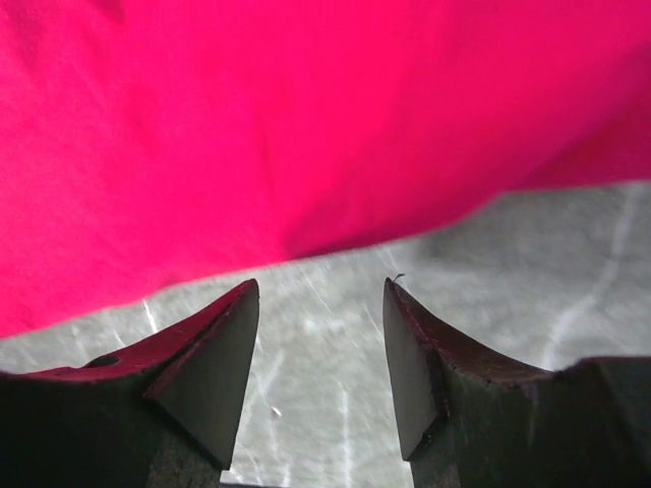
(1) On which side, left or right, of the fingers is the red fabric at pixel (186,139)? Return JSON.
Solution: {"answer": "left"}
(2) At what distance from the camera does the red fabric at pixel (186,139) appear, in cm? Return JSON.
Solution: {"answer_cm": 17.6}
